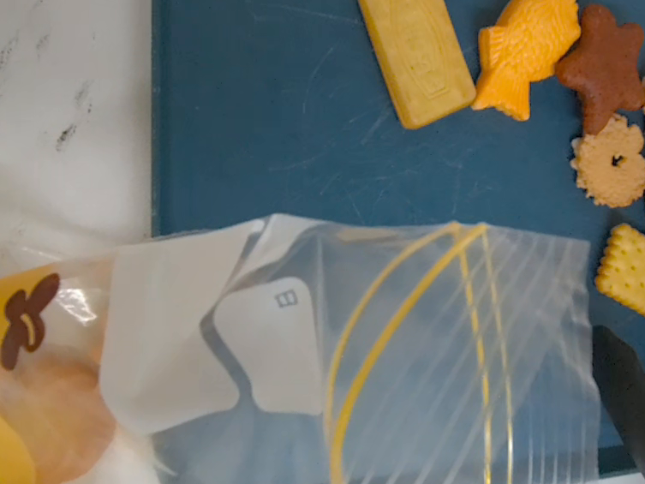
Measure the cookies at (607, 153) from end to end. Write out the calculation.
Real size ~ 3.7 cm
Endpoints: (605, 124), (613, 207)
Size in pixels = sqrt((613 - 605)**2 + (207 - 124)**2) = 83 px
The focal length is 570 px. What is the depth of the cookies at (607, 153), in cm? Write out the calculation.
Distance from the camera = focal length * real size / size in pixels = 570 * 3.7 / 83 = 25.4 cm
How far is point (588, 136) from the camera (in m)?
0.263
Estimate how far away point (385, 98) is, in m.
0.235
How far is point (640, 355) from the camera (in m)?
0.290
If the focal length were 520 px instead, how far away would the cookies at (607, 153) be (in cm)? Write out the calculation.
Distance from the camera = focal length * real size / size in pixels = 520 * 3.7 / 83 = 23.2 cm
